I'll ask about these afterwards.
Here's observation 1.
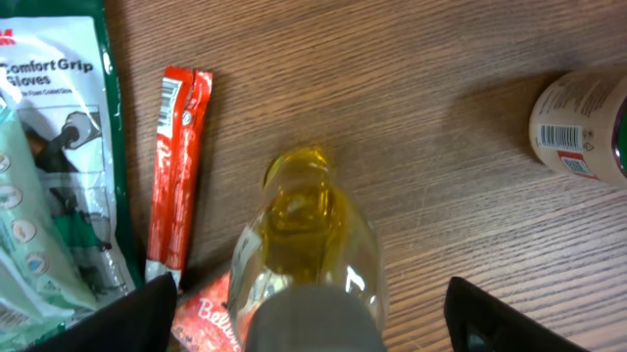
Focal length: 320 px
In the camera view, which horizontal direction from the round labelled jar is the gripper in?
Left

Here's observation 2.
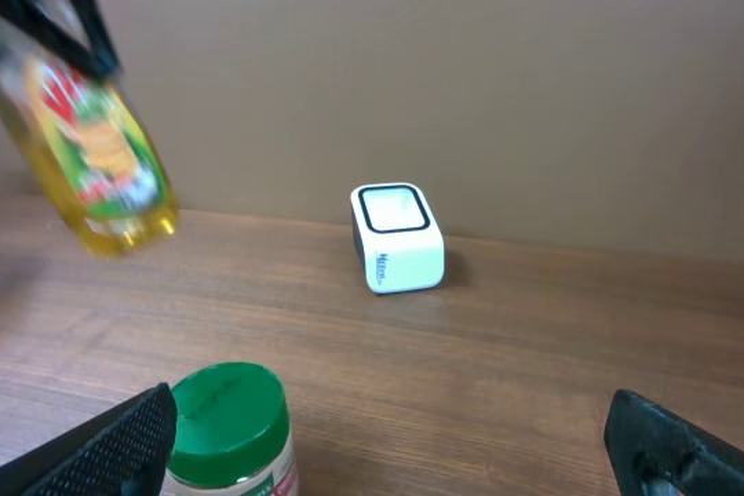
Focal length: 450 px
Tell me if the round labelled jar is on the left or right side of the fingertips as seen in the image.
Left

